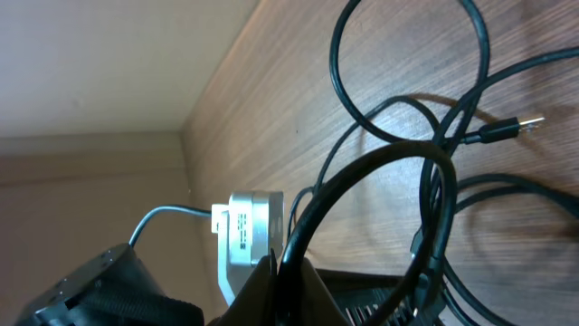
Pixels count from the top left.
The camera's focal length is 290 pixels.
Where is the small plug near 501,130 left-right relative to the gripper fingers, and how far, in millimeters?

right by 146

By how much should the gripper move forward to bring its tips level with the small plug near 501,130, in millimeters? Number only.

118

